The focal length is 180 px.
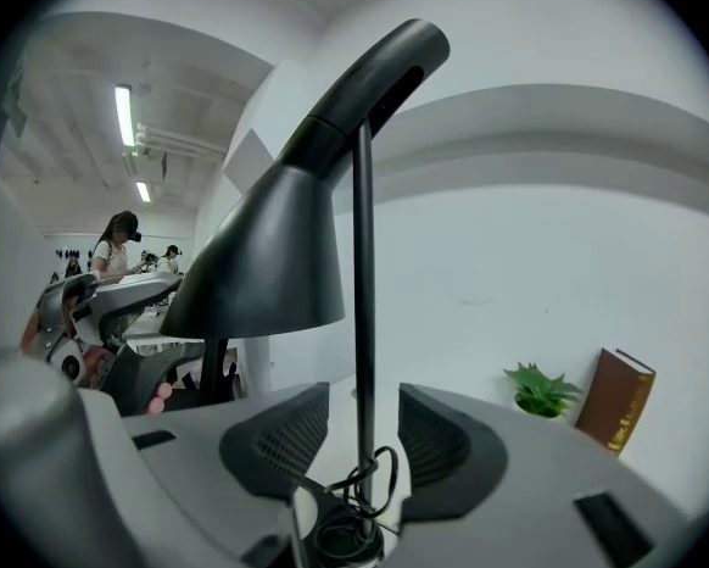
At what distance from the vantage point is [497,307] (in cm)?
33.8

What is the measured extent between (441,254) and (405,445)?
1.389ft

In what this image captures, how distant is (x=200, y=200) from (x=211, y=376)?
4.228 metres

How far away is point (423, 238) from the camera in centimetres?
45.7

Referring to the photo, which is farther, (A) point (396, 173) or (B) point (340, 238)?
(B) point (340, 238)

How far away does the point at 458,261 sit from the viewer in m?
0.400

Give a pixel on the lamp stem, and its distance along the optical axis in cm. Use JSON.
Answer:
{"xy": [363, 287], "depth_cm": 9.7}

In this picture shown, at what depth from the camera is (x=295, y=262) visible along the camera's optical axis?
0.317ft

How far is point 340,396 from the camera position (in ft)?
1.471

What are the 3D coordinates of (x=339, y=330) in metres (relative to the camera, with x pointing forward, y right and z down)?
(0.636, -0.054, 0.166)

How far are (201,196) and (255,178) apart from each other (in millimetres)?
3705

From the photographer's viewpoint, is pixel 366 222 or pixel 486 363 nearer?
pixel 366 222

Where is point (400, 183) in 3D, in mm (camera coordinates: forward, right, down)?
(504, 134, -300)

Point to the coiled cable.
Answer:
[352, 523]

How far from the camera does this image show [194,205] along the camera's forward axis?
9.675 feet

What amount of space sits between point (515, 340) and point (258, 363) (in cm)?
87.9

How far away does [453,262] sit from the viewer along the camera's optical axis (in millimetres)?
407

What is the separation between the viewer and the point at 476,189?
0.370 metres

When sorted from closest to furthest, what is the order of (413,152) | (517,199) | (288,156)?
1. (288,156)
2. (517,199)
3. (413,152)
